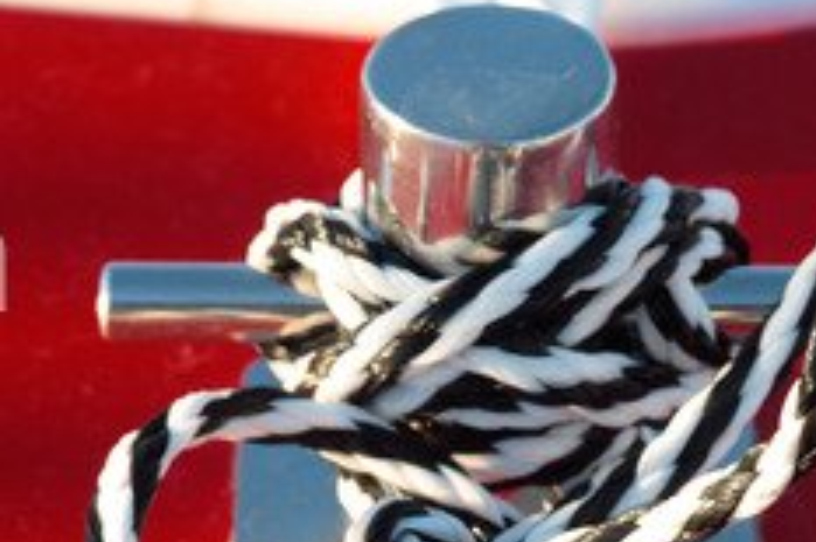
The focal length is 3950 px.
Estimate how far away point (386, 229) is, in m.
0.674
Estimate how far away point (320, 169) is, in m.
0.857
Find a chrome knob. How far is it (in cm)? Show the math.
Pixel: (481, 120)
Opposite edges: (365, 173), (611, 61)
Size in pixels = sqrt((611 - 365)**2 + (173 - 61)**2) = 270 px
Real size ~ 4.5 cm
Distance from the camera = focal length * real size / size in pixels = 3950 * 4.5 / 270 = 65.8 cm
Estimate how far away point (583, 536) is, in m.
0.635
